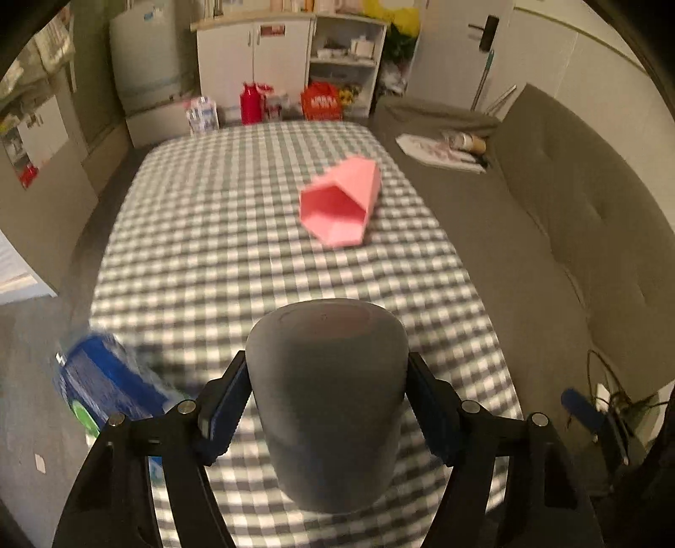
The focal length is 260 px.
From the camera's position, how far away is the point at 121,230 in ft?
0.774

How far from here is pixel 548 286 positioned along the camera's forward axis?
54.7 centimetres

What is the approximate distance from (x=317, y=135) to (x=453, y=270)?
0.303 meters

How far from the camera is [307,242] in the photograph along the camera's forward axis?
0.251m

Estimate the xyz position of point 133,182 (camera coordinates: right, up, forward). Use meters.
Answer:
(-0.293, 0.159, 0.285)

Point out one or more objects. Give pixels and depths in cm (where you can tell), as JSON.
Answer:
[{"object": "blue water bottle", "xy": [105, 387]}, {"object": "dark grey cup", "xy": [333, 396], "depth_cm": 7.6}, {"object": "checked tablecloth", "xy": [220, 227], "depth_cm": 25.1}, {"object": "pink faceted cup", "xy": [341, 207], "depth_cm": 24.4}]

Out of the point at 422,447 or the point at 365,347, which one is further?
the point at 422,447

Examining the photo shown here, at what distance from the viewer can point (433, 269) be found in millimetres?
249

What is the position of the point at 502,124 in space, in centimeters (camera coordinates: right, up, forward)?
(73.0, 68.6, 74.0)

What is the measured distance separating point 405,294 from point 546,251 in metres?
0.777

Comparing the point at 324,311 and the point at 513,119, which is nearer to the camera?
the point at 324,311

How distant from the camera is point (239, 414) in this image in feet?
0.279

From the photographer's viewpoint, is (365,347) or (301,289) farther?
(301,289)

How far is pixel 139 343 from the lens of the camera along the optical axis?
17.8 centimetres

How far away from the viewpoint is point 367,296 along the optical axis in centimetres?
22.5

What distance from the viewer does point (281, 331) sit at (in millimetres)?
88

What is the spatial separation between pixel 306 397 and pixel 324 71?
207.4 cm

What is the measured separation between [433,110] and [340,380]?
1086 mm
